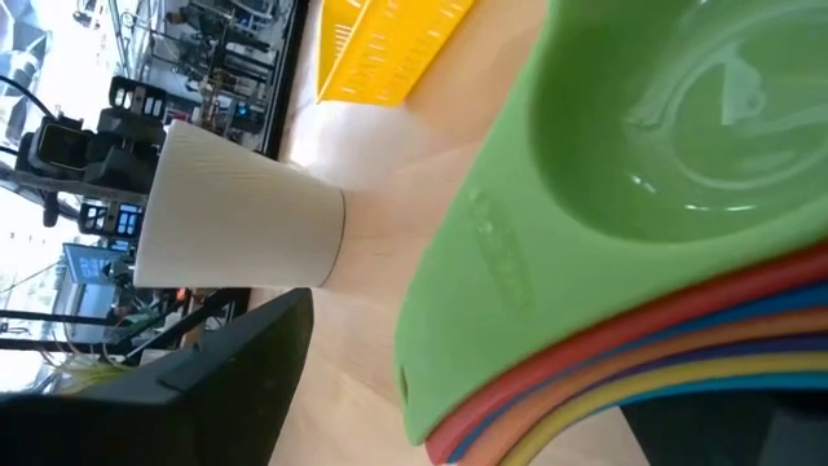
How far ahead of your fingertips is the yellow basket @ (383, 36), counting only the way the gripper faces? Use a full sentence.
Along the tool axis, the yellow basket sits beyond the tool tip by 166 mm.

I need to point straight at the yellow basket. How much left/right, how much up/down? Use a full sentence.
You point straight at the yellow basket after moving 29 mm left and 76 mm up.

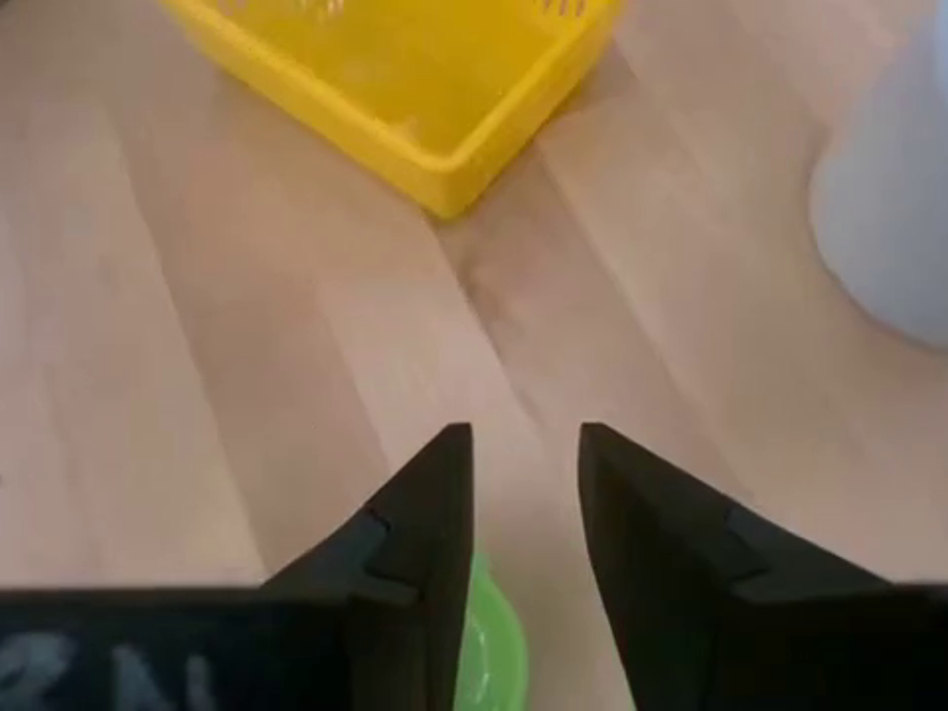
How far ahead of your fingertips is the yellow basket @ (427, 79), counting only the way the gripper faces? Use a full sentence.
Along the tool axis, the yellow basket sits beyond the tool tip by 172 mm.

I need to point straight at the yellow basket. How much left/right, how much up/down? Use a full sentence.
You point straight at the yellow basket after moving 28 mm left and 68 mm up.

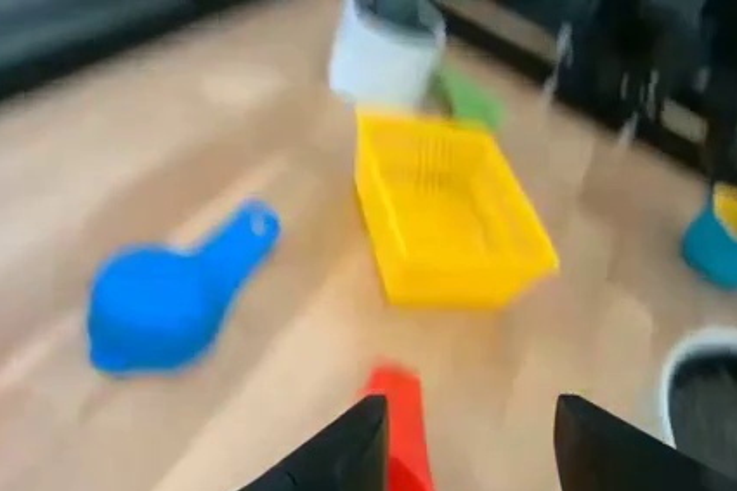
How far ahead of your fingertips is the basket @ (456, 198), counting only the way the gripper faces? Use a full sentence.
Along the tool axis, the basket @ (456, 198) sits beyond the tool tip by 379 mm.

